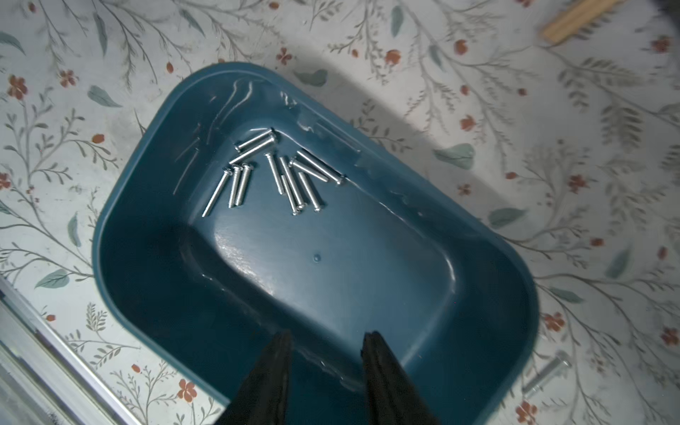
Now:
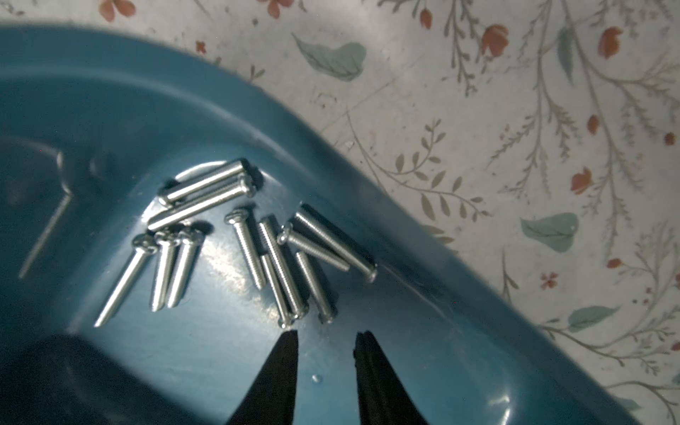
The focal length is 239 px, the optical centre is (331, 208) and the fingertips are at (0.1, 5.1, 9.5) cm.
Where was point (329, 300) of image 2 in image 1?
[318, 197]
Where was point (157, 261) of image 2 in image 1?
[232, 179]
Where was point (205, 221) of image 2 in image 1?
[255, 161]
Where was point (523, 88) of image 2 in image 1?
[414, 76]
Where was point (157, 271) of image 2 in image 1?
[232, 184]
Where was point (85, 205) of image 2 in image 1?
[203, 154]
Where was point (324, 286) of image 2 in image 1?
[314, 190]
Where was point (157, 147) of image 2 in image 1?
[234, 122]
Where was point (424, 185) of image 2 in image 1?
[367, 134]
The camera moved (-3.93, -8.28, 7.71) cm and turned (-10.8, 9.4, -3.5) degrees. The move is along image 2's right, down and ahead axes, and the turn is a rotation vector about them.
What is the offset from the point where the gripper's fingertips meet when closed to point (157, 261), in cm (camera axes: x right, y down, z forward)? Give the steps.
In image 1: (232, 179)
Lens distortion: small
Without the rotation = (232, 179) rotated by (10.8, -9.4, 3.5) degrees = (180, 118)
Disparity in y = 118 − 261 = -143 px
Pixels from centre = 118 − 208 = -90 px
Depth = (focal length × move down − pixels from centre × move ahead) / disparity = (239 × (-8.28) − (-90) × 7.71) / (-143) = (-1978.92 − (-693.9)) / (-143) = -1285.02 / (-143) = 9.0 cm
Right of the camera = (x − centre x) × depth / focal length = (157 − 331) × 9.0 / 239 = -6.6 cm
Down from the camera = (y − centre y) × depth / focal length = (261 − 208) × 9.0 / 239 = 2.0 cm
Offset = (right, down, depth) − fingertips = (-6.6, 2.0, 9.0) − (0.1, 5.1, 9.5) = (-6.7, -3.1, -0.5) cm
Between the fingers? no
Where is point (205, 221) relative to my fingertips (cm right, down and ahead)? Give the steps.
In image 1: (255, 161)
Lens distortion: small
Without the rotation = (255, 161) rotated by (10.8, -9.4, 3.5) degrees = (207, 100)
Disparity in y = 100 − 221 = -121 px
Pixels from centre = 100 − 208 = -108 px
Depth = (focal length × move down − pixels from centre × move ahead) / disparity = (239 × (-8.28) − (-108) × 7.71) / (-121) = (-1978.92 − (-832.68)) / (-121) = -1146.24 / (-121) = 9.5 cm
Right of the camera = (x − centre x) × depth / focal length = (205 − 331) × 9.5 / 239 = -5.0 cm
Down from the camera = (y − centre y) × depth / focal length = (221 − 208) × 9.5 / 239 = 0.5 cm
Offset = (right, down, depth) − fingertips = (-5.0, 0.5, 9.5) − (0.1, 5.1, 9.5) = (-5.1, -4.6, 0.0) cm
Between the fingers? no
